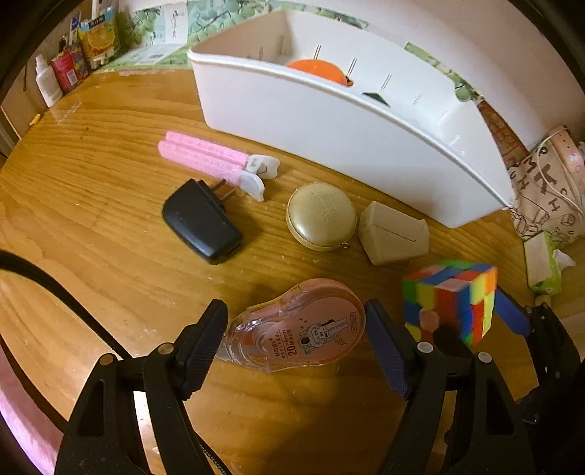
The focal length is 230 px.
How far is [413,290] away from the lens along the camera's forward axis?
0.466ft

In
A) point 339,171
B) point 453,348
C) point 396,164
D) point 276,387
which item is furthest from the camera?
point 339,171

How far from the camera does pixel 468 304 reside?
0.336ft

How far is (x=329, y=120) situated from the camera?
141 millimetres

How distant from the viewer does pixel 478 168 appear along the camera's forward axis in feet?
0.61

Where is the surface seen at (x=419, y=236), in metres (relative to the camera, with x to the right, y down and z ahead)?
(0.103, -0.006, 0.164)

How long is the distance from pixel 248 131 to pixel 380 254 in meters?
0.15

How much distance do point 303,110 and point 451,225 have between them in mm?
188

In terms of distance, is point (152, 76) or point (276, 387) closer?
point (276, 387)

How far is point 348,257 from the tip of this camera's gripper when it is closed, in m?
0.07

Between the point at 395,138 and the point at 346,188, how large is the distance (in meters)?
0.07

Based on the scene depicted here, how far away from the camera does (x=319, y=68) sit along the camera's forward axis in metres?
0.19

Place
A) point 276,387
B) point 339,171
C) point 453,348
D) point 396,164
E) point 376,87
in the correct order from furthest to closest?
point 376,87
point 339,171
point 396,164
point 276,387
point 453,348

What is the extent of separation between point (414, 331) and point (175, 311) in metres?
0.17

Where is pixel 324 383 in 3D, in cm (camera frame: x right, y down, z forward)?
(2.2, 9.9, 13.7)

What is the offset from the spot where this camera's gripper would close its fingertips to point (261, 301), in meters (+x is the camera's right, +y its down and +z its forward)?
(-0.021, 0.004, 0.018)

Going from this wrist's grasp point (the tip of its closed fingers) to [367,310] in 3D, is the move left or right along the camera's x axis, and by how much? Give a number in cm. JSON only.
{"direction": "right", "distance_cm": 3.8}

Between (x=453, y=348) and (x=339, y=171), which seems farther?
(x=339, y=171)

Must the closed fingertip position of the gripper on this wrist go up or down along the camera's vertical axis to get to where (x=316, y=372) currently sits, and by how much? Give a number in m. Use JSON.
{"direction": "down", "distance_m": 0.055}

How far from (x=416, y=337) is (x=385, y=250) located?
7.0 centimetres

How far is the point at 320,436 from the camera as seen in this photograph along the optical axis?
0.12 meters

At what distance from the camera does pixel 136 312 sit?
0.413ft

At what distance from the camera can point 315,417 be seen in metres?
0.13

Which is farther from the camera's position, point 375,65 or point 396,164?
point 375,65

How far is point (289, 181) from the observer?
184 mm

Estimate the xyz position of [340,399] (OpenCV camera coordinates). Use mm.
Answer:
(34, 114, 134)

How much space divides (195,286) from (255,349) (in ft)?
0.23
